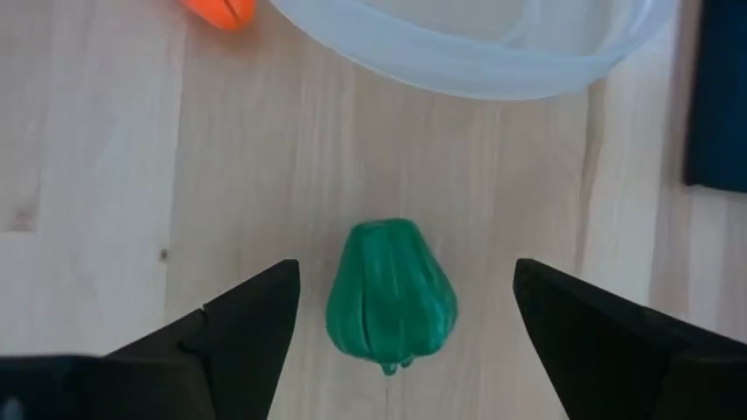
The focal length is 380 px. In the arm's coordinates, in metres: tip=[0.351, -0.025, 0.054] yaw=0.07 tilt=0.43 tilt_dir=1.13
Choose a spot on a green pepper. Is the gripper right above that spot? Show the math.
Green pepper: at (392, 298)
Going straight down, the gripper lands at: (386, 267)
Gap right in the picture ≈ 0.001 m
Gap up in the picture ≈ -0.010 m
Picture right, in the arm's axes = (cos(yaw), sin(yaw)) = (cos(0.07), sin(0.07)) = (0.998, 0.070)
Picture up, in the arm's axes = (-sin(yaw), cos(yaw)) = (-0.070, 0.998)
Move = gap right × picture right + gap up × picture up = 0.001 × (0.998, 0.070) + (-0.010) × (-0.070, 0.998) = (0.002, -0.010) m
Target = tip + move = (0.351, -0.025) + (0.002, -0.010) = (0.353, -0.035) m
Length of the move = √(0.002² + (-0.010)²) = 0.010 m
Lined up (within 0.02 m)? 0.010 < 0.02, so yes
